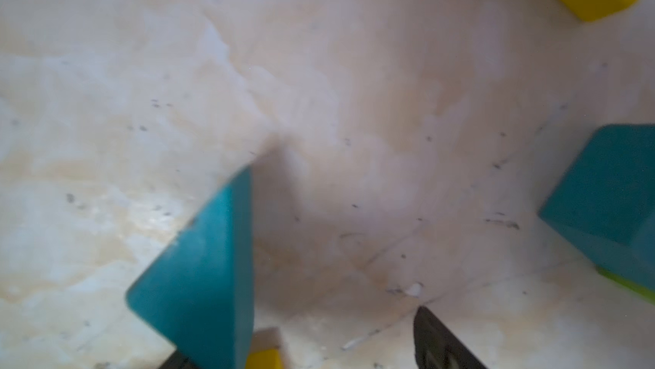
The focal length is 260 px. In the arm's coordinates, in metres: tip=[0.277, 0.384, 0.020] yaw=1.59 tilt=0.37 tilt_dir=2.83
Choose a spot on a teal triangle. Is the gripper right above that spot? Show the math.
Teal triangle: pixel (201, 293)
Spot straight below the gripper: (314, 312)
Offset right in the picture ≈ -0.033 m
Offset up in the picture ≈ 0.027 m
Picture right, in the arm's axes = (cos(yaw), sin(yaw)) = (cos(1.59), sin(1.59)) = (-0.019, 1.000)
Picture up, in the arm's axes = (-sin(yaw), cos(yaw)) = (-1.000, -0.019)
Move = offset right × picture right + offset up × picture up = -0.033 × (-0.019, 1.000) + 0.027 × (-1.000, -0.019) = (-0.026, -0.034) m
Goal = tip + move = (0.277, 0.384) + (-0.026, -0.034) = (0.251, 0.350) m
Length of the move = √((-0.026)² + (-0.034)²) = 0.043 m
Lined up (within 0.02 m)? 0.043 ≥ 0.02, so no
